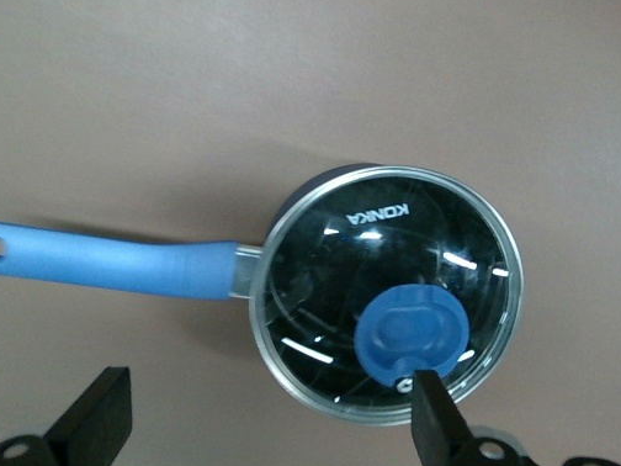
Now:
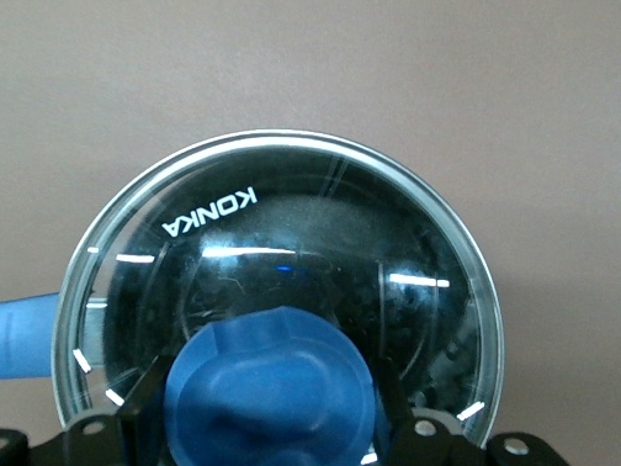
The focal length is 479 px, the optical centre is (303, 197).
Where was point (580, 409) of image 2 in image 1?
[531, 365]
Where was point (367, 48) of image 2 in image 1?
[450, 83]
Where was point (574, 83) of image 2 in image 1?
[589, 140]
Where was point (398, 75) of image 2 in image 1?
[468, 109]
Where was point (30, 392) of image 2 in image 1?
[136, 299]
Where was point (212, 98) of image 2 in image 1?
[324, 96]
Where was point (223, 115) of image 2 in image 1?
[330, 112]
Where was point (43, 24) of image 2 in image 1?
[195, 4]
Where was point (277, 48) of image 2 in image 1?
[383, 68]
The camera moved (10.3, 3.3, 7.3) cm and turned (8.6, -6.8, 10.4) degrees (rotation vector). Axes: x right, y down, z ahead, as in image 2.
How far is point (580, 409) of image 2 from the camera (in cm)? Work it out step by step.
In image 1: (531, 365)
Lens distortion: small
With the camera's turn undone = (531, 365) rotated by (-8.6, 6.8, -10.4) degrees = (661, 410)
Disparity in x = 661 - 580 = 81 px
Pixels from centre = 661 - 303 = 358 px
Depth = (focal length · move right - pixels from centre · move ahead) / disparity = (479 · 10.3 - 358 · 7.3) / 81 = (4933.7 - 2613.4) / 81 = 2320.3 / 81 = 28.6 cm
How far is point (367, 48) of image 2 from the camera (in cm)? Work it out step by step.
In image 1: (450, 83)
Lens distortion: small
With the camera's turn undone = (450, 83) rotated by (-8.6, 6.8, -10.4) degrees = (492, 124)
Disparity in x = 492 - 367 = 125 px
Pixels from centre = 492 - 303 = 189 px
Depth = (focal length · move right - pixels from centre · move ahead) / disparity = (479 · 10.3 - 189 · 7.3) / 125 = (4933.7 - 1379.7) / 125 = 3554 / 125 = 28.4 cm
